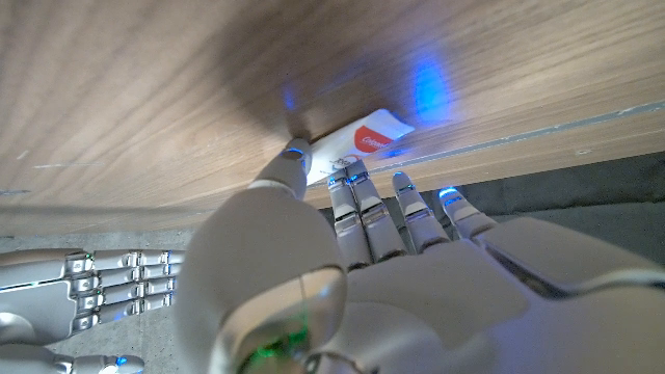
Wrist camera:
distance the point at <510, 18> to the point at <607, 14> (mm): 34
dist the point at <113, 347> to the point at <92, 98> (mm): 795
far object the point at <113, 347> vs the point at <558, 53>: point at <113, 347>
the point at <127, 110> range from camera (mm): 98
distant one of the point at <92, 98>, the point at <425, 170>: point at <425, 170>
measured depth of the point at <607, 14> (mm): 75
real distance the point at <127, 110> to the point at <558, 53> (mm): 178
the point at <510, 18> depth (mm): 72
